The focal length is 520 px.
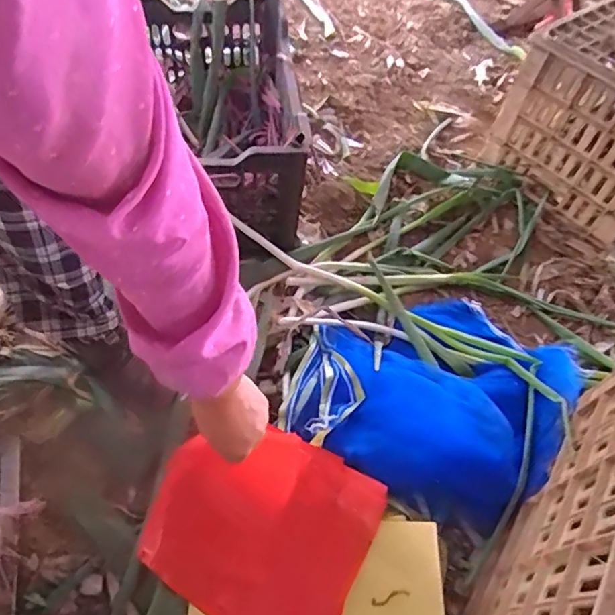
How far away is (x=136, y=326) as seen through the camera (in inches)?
16.37

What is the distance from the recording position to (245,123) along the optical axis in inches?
42.16

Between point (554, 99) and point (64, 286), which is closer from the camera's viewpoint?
point (64, 286)

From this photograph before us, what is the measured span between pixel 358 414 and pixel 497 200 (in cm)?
59.6

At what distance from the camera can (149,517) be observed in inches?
26.24

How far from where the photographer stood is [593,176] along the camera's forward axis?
39.77 inches

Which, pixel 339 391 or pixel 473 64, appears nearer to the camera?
pixel 339 391

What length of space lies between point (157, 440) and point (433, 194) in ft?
2.384

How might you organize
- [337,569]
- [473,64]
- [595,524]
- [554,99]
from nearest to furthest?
1. [595,524]
2. [337,569]
3. [554,99]
4. [473,64]

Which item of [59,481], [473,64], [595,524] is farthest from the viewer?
[473,64]

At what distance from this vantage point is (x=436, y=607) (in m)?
0.625

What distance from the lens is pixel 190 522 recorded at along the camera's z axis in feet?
2.181

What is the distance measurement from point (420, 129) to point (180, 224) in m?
1.083

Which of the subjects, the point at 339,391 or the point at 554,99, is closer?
the point at 339,391

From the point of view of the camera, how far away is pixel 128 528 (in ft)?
2.277

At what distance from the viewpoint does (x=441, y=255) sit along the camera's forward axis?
106.5 cm

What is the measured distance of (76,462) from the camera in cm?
72.8

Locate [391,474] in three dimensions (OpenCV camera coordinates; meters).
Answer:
(0.110, 0.222, 0.694)

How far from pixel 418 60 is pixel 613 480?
118.2 centimetres

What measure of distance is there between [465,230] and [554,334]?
10.74 inches

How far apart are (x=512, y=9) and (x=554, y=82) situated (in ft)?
2.680

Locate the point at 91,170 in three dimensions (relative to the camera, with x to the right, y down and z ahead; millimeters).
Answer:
(-114, -72, 269)

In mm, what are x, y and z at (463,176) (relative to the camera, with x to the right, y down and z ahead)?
(313, -264, 1106)
